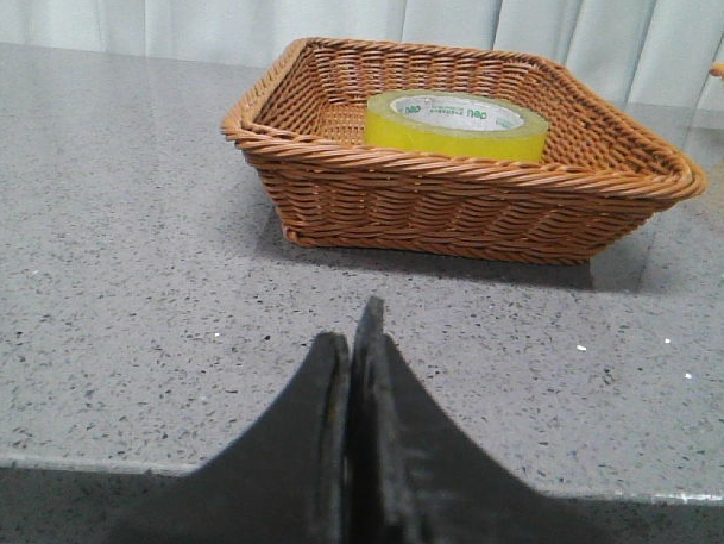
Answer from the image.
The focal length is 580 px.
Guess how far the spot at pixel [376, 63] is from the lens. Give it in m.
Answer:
0.55m
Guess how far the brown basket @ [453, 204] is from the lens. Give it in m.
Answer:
0.28m
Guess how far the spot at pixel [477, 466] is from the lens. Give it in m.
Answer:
0.07m
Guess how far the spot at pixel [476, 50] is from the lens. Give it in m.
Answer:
0.56m
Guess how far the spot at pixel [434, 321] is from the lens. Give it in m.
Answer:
0.27m
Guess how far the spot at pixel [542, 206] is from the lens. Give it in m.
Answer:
0.28m
